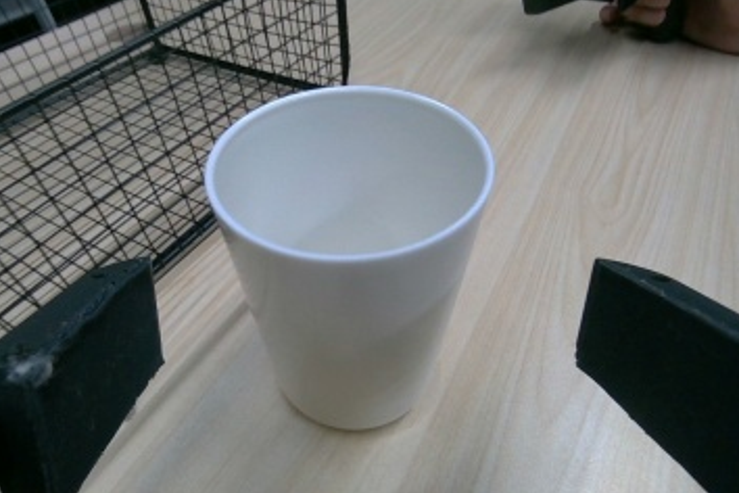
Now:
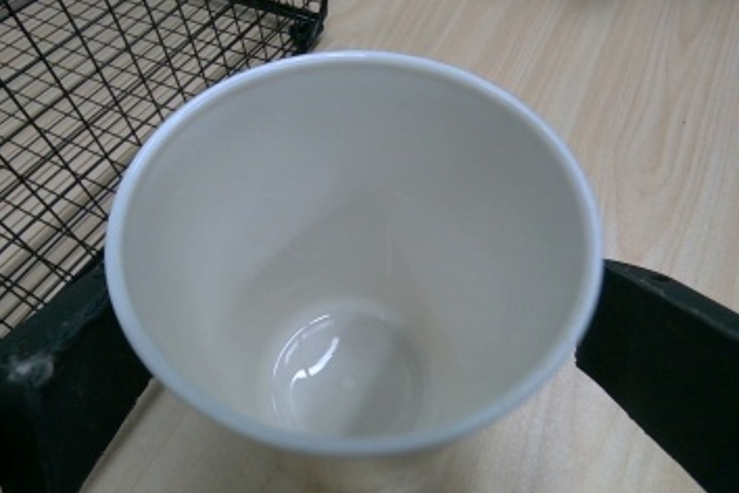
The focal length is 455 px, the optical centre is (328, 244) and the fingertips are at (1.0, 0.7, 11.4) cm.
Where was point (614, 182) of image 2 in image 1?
[579, 215]
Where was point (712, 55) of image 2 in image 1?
[664, 124]
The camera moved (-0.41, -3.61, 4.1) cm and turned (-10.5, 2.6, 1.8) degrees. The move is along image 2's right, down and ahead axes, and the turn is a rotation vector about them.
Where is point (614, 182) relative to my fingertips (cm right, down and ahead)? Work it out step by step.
Match in image 1: (579, 215)
Lens distortion: small
Without the rotation = (579, 215) rotated by (10.5, -2.6, -1.8) degrees = (557, 123)
Disparity in y = 123 − 182 = -59 px
Pixels from centre = 123 − 244 = -121 px
Depth = (focal length × move down − pixels from centre × move ahead) / disparity = (455 × (-3.61) − (-121) × 4.1) / (-59) = (-1642.55 − (-496.1)) / (-59) = -1146.45 / (-59) = 19.4 cm
Right of the camera ≈ 12.4 cm
Down from the camera ≈ -2.7 cm
Offset = (right, down, depth) − fingertips = (12.4, -2.7, 19.4) − (1.0, 0.7, 11.4) = (11.4, -3.4, 8.0) cm
Between the fingers? no
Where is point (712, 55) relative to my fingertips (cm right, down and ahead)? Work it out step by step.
Match in image 1: (664, 124)
Lens distortion: small
Without the rotation = (664, 124) rotated by (10.5, -2.6, -1.8) degrees = (650, 24)
Disparity in x = 650 − 712 = -62 px
Pixels from centre = 650 − 328 = 322 px
Depth = (focal length × move right − pixels from centre × move ahead) / disparity = (455 × (-0.41) − 322 × 4.1) / (-62) = (-186.55 − 1320.2) / (-62) = -1506.75 / (-62) = 24.3 cm
Right of the camera ≈ 20.8 cm
Down from the camera ≈ -10.3 cm
Offset = (right, down, depth) − fingertips = (20.8, -10.3, 24.3) − (1.0, 0.7, 11.4) = (19.8, -11.0, 12.9) cm
Between the fingers? no
